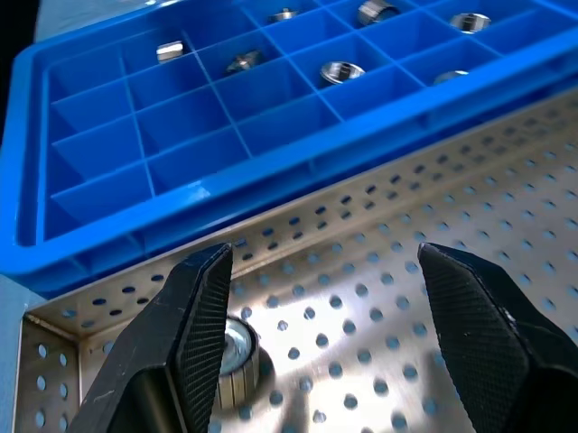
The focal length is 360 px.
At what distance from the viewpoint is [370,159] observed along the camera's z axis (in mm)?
185

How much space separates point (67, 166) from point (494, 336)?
0.787 feet

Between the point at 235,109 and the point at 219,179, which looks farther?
the point at 235,109

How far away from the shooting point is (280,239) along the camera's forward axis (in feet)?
0.63

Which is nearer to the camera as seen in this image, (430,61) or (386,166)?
(386,166)

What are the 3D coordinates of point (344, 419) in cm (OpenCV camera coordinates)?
(2.5, 8.5, 14.9)

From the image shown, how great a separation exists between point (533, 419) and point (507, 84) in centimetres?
19.0

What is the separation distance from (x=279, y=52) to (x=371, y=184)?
0.412 feet

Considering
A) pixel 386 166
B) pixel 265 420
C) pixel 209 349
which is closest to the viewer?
pixel 209 349

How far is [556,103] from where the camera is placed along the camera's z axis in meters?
0.21

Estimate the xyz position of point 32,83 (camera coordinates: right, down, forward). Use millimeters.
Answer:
(-175, -93, 244)

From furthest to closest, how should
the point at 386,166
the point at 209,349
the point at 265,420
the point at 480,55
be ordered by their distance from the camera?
1. the point at 480,55
2. the point at 386,166
3. the point at 265,420
4. the point at 209,349

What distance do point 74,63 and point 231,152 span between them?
0.17 m

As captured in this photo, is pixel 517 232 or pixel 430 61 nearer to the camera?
pixel 517 232

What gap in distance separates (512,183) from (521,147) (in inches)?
1.19

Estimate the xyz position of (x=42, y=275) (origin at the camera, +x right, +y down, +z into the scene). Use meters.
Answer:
(-0.105, 0.025, 0.154)

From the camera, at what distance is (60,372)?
161mm

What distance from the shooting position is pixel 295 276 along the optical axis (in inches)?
7.48

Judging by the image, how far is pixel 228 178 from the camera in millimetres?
166

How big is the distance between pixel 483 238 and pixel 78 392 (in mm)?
216

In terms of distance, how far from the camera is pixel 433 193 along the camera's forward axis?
209 mm

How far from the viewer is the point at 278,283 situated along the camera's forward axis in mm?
189

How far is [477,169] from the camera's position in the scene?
8.43 inches
